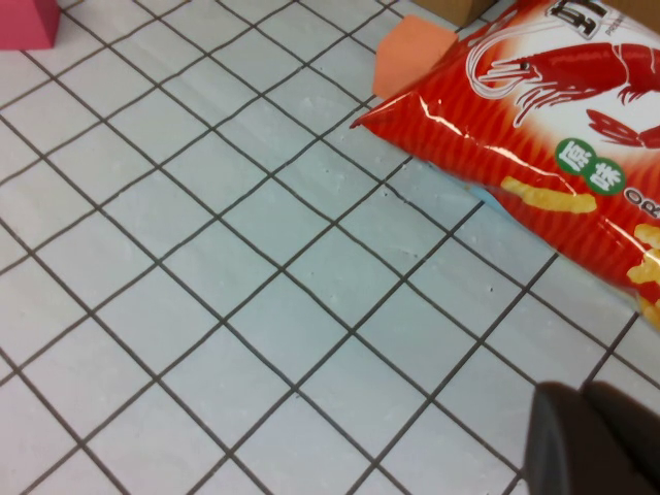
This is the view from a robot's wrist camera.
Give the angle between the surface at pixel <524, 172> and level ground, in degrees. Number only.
47
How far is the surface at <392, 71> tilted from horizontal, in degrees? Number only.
80
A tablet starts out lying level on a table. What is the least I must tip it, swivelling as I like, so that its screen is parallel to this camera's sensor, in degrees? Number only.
32
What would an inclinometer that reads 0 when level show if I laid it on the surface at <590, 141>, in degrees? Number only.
15
